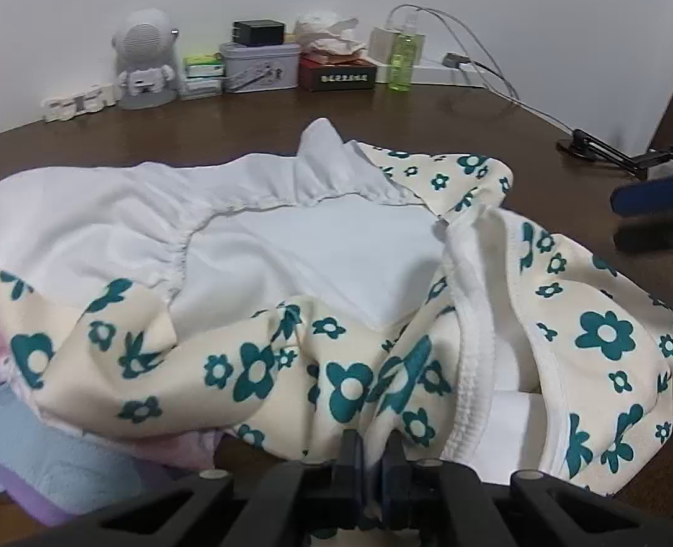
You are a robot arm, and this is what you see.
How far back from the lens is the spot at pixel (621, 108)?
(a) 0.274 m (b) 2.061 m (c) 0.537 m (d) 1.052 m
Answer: (d)
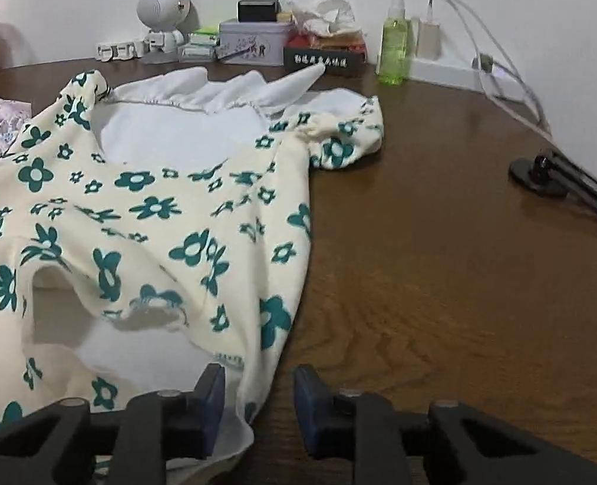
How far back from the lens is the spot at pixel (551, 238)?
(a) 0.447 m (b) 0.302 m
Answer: (b)
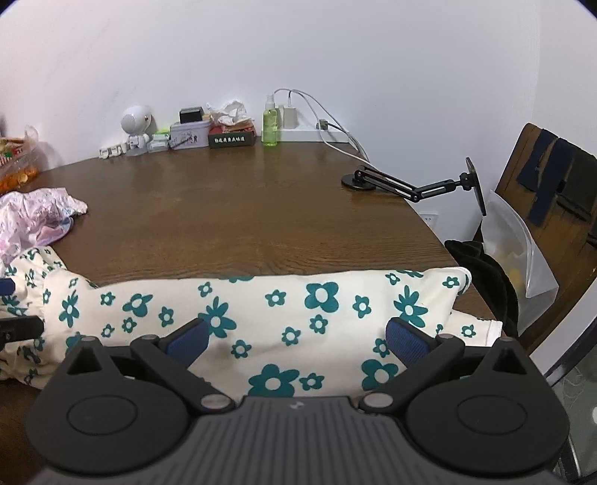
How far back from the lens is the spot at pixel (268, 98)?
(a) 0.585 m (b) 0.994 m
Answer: (a)
